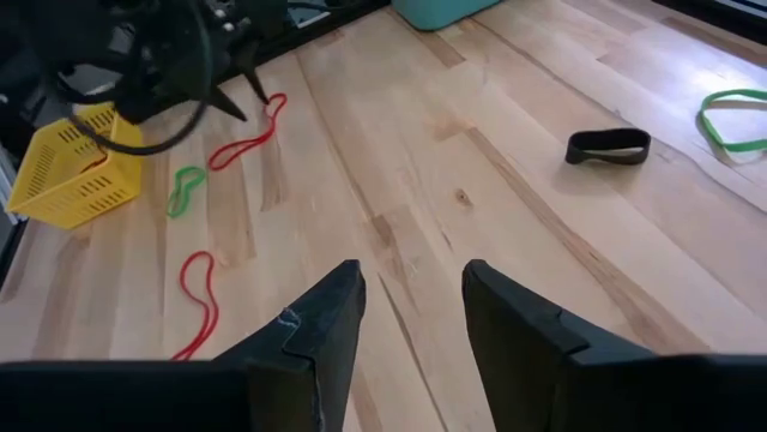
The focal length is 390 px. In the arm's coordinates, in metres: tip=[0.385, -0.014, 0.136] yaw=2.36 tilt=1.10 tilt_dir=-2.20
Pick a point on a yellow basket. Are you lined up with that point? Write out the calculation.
Yellow basket: pixel (62, 196)
Going straight down, the gripper lands at: (478, 412)
Offset right in the image ≈ -0.370 m
Offset up in the image ≈ 0.210 m
Image right, in the arm's axes = (cos(yaw), sin(yaw)) = (cos(2.36), sin(2.36)) = (-0.710, 0.704)
Image up, in the arm's axes = (-sin(yaw), cos(yaw)) = (-0.704, -0.710)
Move = offset right · image right + offset up · image up = -0.370 · (-0.710, 0.704) + 0.210 · (-0.704, -0.710) = (0.115, -0.410) m
Goal = tip + move = (0.385, -0.014) + (0.115, -0.410) = (0.500, -0.424) m
Length of the move = √(0.115² + (-0.410)²) = 0.426 m
Lined up (within 0.02 m)? 0.426 ≥ 0.02, so no
